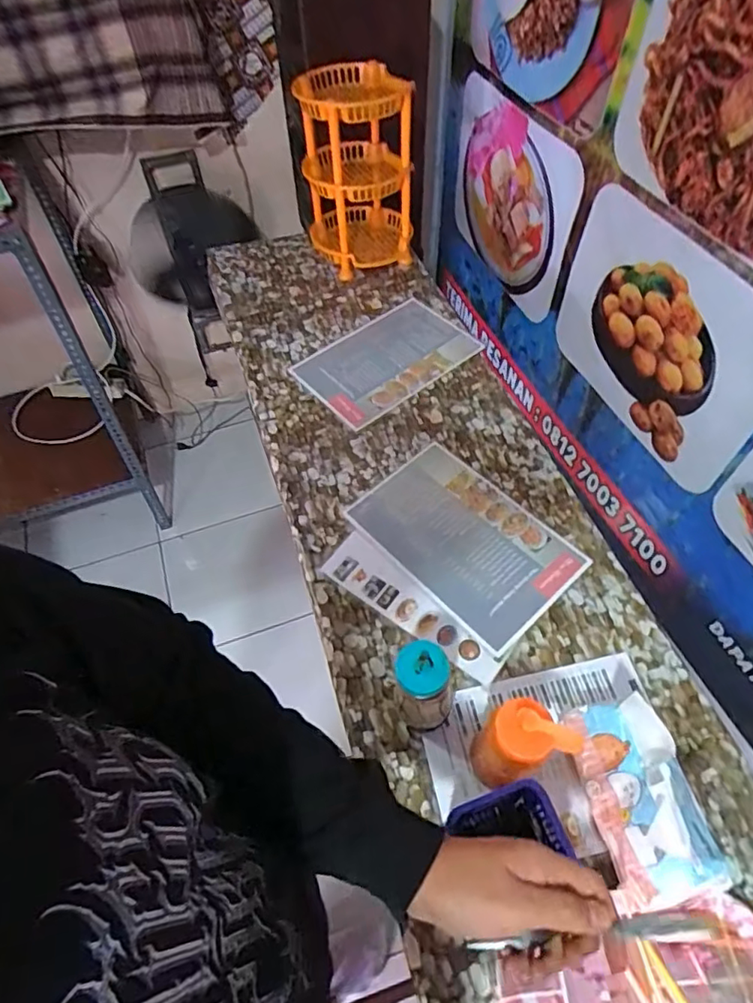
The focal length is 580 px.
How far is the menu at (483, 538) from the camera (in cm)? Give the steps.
Edge pixels: (396, 471), (545, 611)
True size: about 31.8 cm
Apparent size = sqrt((545 - 396)^2 + (611 - 471)^2) = 204 px
Depth = focal length * true size / apparent size = 580 * 31.8 / 204 = 90.4 cm
